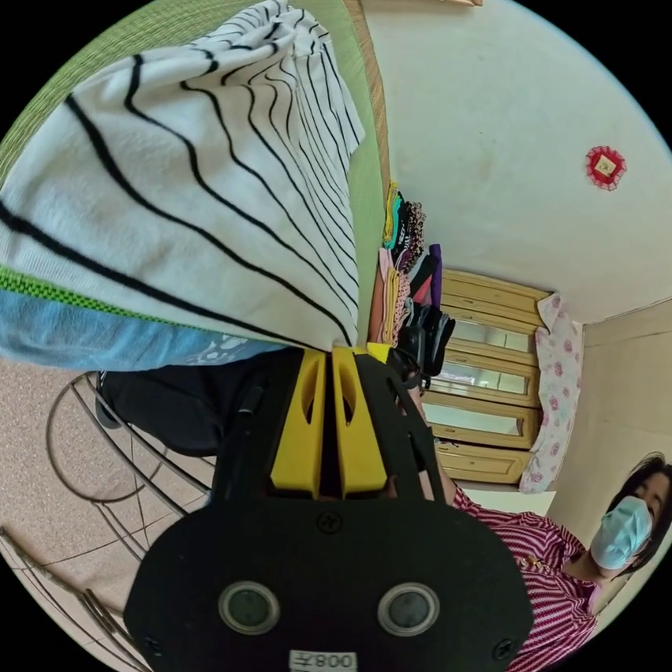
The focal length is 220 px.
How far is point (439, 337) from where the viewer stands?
1.178 m

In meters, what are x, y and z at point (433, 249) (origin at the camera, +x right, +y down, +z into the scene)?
(0.643, -0.579, 1.337)

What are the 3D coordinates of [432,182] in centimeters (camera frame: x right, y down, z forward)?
(48.7, -78.2, 91.5)

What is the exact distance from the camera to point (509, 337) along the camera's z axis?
1.493m

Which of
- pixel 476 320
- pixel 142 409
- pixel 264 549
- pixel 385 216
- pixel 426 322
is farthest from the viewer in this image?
pixel 476 320

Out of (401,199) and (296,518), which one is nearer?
(296,518)

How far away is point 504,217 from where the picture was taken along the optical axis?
3.138ft

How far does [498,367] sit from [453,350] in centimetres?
40.1

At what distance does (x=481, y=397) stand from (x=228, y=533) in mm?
1887

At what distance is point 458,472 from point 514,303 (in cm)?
146.7

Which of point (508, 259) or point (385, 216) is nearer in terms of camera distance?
point (385, 216)

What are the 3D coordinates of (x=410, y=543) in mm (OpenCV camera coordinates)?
(19, 51, 37)

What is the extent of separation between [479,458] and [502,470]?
0.945ft

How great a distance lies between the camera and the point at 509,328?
148.1 cm

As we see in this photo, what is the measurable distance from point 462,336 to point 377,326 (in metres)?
1.125

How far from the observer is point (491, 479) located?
4.349 feet

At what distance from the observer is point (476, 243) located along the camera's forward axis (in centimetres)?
127.2

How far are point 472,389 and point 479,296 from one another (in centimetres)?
74.3

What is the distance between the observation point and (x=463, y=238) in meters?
1.274

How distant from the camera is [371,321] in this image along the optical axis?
85.1cm

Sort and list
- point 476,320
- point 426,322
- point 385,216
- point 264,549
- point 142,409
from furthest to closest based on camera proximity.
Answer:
point 476,320
point 426,322
point 385,216
point 142,409
point 264,549

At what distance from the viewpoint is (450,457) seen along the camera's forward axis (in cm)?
141.1

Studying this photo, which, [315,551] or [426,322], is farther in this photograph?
[426,322]
